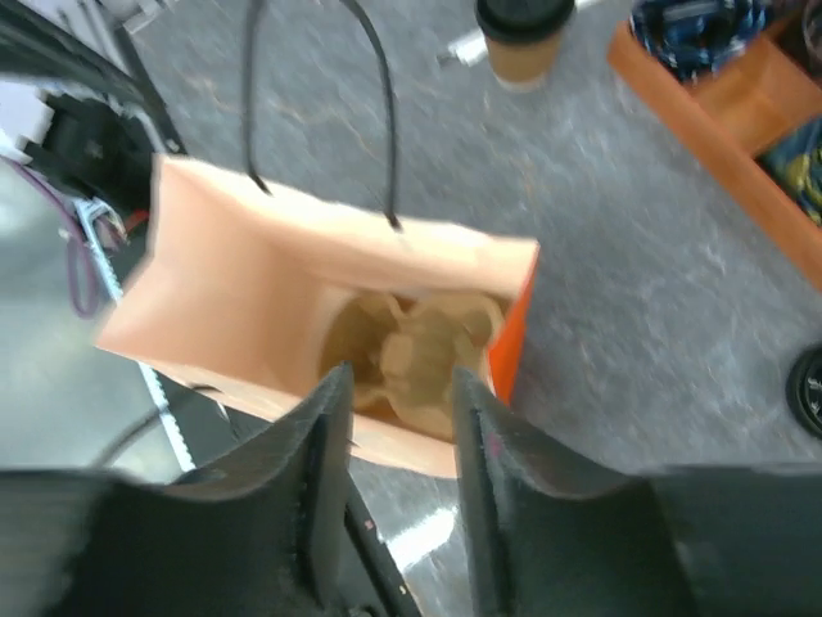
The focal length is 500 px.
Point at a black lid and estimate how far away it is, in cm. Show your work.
Location: (506, 19)
Edges: (478, 21), (565, 21)
Span in the image = 565 - 478 = 87 px
Actual span ~ 7.6 cm
Depth = focal length * actual span / span in the image = 500 * 7.6 / 87 = 43.7 cm
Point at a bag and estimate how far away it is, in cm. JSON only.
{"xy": [292, 315], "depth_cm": 45.3}
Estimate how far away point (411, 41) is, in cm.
56.7
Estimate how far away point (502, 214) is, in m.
0.51
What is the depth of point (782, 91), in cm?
46.0
